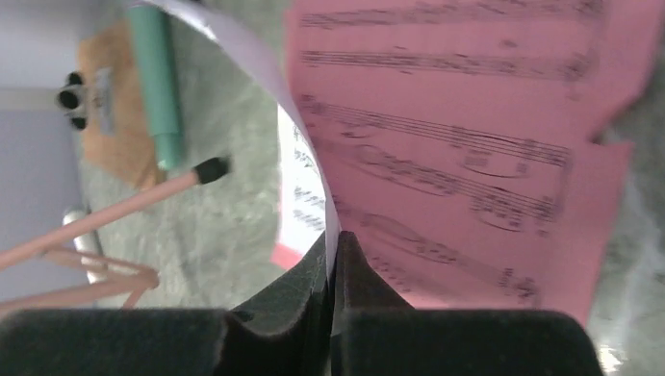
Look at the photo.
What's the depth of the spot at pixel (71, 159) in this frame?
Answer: 102.2 centimeters
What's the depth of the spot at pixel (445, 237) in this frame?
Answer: 19.9 centimeters
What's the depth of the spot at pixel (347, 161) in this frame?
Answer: 25.0 centimeters
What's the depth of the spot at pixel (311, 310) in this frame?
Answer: 7.9 centimeters
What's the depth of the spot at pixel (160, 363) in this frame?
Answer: 3.1 centimeters
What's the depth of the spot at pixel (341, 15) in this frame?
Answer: 24.2 centimeters
